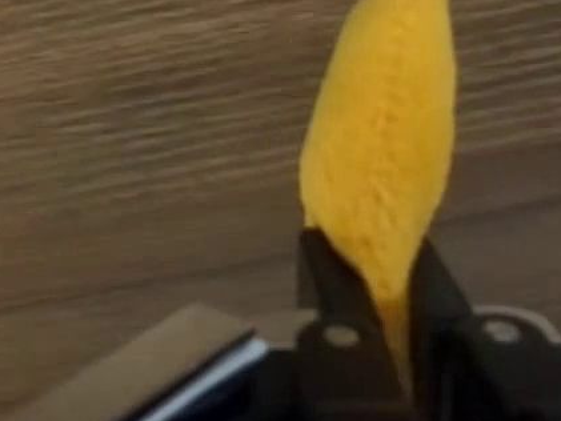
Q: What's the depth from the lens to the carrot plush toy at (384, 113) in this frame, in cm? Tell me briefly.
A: Maybe 15.5 centimetres.
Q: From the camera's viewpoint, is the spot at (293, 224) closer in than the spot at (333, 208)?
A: no
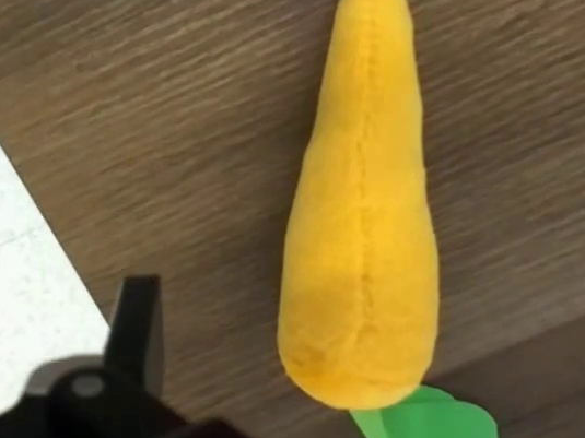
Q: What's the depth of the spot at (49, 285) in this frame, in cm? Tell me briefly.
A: Maybe 98.4 centimetres.
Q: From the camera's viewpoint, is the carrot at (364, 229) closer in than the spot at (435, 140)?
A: yes
